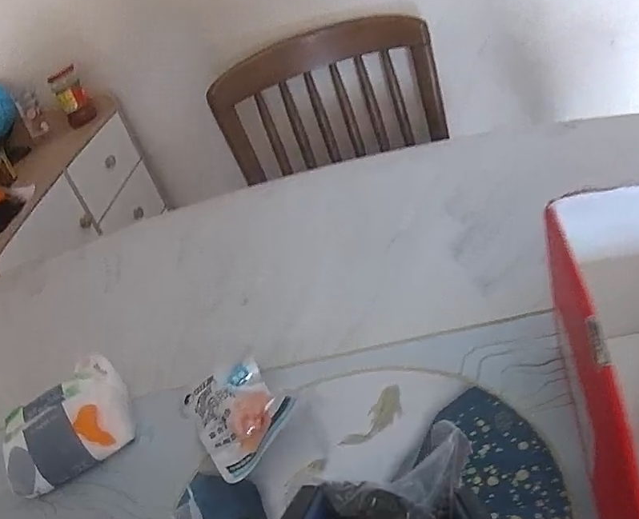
Compute the depth of the tissue pack in camera coordinates.
40.0 cm
distance from the spot at pixel (250,137) to the marble table located at (323,262)?
75.7 cm
Camera distance of the spot at pixel (271,502)?
33.5 cm
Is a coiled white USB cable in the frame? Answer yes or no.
no
Find a white snack pouch. Give the pixel, then the depth in cm.
(240,412), 38.1 cm
